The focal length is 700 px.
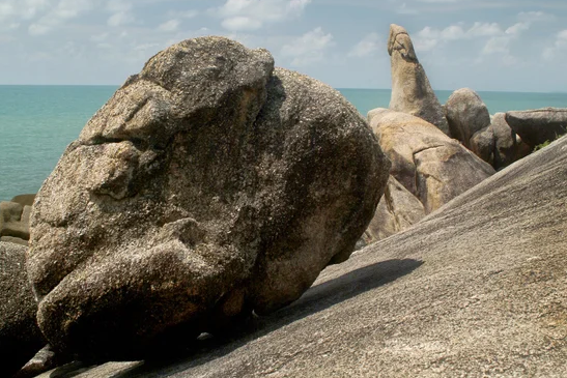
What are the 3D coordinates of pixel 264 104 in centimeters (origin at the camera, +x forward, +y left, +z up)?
(649, 17, 78)

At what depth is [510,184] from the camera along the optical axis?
8256 mm

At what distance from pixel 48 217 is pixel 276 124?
215cm

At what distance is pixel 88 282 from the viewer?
5602 millimetres

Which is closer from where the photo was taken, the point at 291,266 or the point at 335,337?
the point at 335,337

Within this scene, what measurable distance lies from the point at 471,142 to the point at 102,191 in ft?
55.9

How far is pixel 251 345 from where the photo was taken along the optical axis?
5.80 m

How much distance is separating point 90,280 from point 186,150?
1374mm

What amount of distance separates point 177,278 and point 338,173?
5.94 ft

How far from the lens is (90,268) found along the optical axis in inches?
224

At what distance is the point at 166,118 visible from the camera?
19.8 ft

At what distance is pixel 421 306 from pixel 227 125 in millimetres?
2437

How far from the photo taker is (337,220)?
660 centimetres

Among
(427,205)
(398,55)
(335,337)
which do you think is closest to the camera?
(335,337)

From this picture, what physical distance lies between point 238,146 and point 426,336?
8.77 feet

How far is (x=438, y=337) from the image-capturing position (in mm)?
4221

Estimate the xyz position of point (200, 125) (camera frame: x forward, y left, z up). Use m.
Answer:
(6.20, 0.73, 0.56)

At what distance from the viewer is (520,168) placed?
937 cm

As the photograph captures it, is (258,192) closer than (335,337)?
No

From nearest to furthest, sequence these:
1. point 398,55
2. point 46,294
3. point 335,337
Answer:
1. point 335,337
2. point 46,294
3. point 398,55

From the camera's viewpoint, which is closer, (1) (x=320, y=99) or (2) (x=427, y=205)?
(1) (x=320, y=99)

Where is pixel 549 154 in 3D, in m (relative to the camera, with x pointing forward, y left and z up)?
(8.85, -3.34, 0.43)

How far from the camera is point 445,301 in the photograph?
187 inches
